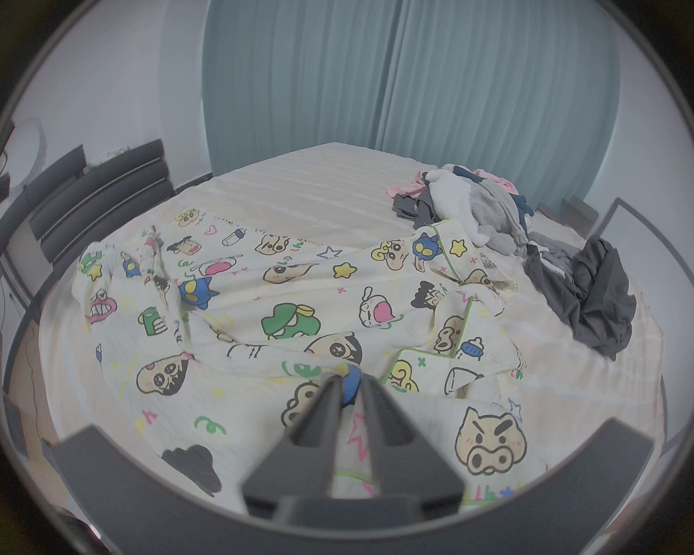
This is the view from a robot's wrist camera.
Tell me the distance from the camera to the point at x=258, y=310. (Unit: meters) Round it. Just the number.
0.16
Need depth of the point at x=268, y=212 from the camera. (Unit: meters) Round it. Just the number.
0.30
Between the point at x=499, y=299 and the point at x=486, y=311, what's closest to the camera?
point at x=486, y=311
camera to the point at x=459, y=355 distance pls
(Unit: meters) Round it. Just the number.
0.13
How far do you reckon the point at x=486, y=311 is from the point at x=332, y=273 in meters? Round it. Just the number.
0.15
